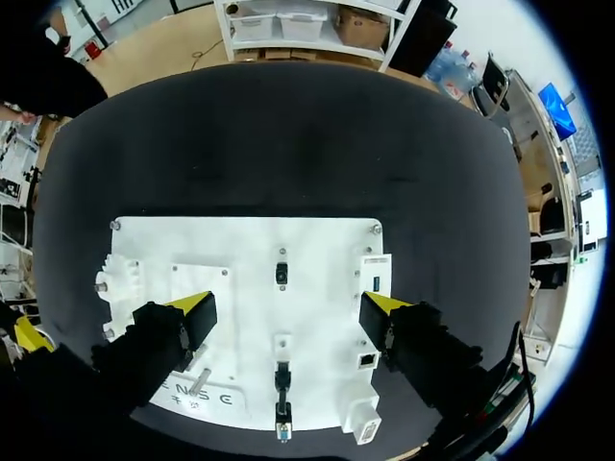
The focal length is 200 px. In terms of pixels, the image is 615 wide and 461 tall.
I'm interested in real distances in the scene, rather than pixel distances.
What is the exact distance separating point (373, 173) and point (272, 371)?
0.220 m

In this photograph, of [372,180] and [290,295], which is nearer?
[290,295]

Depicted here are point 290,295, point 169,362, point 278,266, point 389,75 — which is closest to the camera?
point 169,362

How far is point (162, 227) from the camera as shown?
17.1 cm

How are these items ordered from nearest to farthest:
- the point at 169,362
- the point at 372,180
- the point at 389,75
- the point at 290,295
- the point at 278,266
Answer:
the point at 169,362
the point at 278,266
the point at 290,295
the point at 372,180
the point at 389,75

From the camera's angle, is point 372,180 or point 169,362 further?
point 372,180

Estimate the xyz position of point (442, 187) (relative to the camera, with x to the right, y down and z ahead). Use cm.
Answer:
(17.7, -4.5, 19.8)

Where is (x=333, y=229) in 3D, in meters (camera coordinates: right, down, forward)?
(0.033, 0.004, 0.178)

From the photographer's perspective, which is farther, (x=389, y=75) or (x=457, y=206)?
(x=389, y=75)

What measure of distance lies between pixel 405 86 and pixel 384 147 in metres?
0.140

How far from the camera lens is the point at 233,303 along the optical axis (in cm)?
16.4

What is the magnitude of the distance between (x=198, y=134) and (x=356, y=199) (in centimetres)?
18.2

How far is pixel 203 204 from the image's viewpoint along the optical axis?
18.1cm

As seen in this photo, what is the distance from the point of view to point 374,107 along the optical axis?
20.8cm

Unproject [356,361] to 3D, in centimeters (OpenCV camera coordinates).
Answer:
(5.6, 12.6, 15.0)

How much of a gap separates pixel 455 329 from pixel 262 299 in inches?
9.59

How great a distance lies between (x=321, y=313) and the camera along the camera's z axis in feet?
0.545

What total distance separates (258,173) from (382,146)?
13.7 cm

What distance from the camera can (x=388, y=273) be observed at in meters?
0.152

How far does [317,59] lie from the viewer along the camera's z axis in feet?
3.348

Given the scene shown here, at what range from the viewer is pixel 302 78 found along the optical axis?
20.9cm

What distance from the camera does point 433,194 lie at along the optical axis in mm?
195

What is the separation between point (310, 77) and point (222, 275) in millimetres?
250
